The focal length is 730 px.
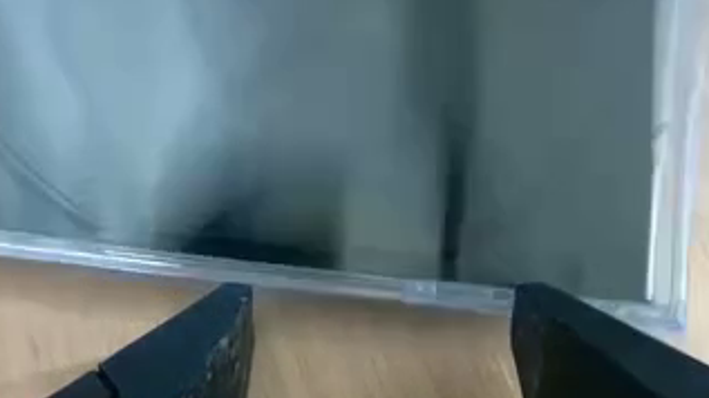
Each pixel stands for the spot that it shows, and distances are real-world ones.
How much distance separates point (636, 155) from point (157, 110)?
3.54 inches

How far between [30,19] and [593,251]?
10.9cm

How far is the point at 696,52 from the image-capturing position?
0.535ft

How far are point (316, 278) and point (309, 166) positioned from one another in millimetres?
20

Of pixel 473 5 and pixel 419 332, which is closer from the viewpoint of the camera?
pixel 419 332

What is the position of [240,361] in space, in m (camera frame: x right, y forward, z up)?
(-0.015, 0.093, -0.021)

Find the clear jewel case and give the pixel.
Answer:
(227,27)

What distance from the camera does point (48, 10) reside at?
5.08 inches

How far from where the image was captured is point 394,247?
0.122 m

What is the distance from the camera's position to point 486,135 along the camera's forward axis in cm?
13.5

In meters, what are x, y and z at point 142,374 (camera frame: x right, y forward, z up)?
(-0.022, 0.073, -0.018)

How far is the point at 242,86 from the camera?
0.130 metres

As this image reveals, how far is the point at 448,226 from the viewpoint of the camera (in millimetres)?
125

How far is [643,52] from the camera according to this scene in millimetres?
157

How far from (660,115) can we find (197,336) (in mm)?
109

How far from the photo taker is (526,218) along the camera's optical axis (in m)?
0.128

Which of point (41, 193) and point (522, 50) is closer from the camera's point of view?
point (41, 193)
